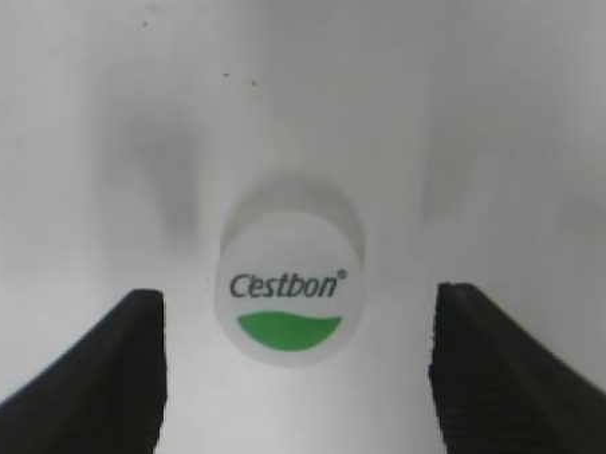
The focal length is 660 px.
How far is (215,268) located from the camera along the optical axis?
135 mm

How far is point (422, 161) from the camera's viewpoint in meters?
0.128

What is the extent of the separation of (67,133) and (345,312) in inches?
2.50

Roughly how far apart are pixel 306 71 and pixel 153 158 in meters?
0.034

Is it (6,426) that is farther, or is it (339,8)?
(339,8)

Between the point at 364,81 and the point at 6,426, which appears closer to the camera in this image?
the point at 6,426

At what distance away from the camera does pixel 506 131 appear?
0.126 meters

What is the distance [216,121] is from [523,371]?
7.1 cm

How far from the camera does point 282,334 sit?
0.127 metres

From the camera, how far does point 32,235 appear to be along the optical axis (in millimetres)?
133

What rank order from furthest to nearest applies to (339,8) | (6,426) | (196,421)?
(196,421), (339,8), (6,426)

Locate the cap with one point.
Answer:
(292, 288)

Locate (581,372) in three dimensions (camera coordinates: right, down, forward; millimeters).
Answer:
(60, 31, 143)

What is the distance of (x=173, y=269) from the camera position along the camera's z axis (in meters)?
0.135

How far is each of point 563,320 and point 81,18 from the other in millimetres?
113

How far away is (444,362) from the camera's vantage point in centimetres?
11.4

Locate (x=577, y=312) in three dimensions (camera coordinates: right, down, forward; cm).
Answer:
(5.7, 1.8, 13.8)

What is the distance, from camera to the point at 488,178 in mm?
129
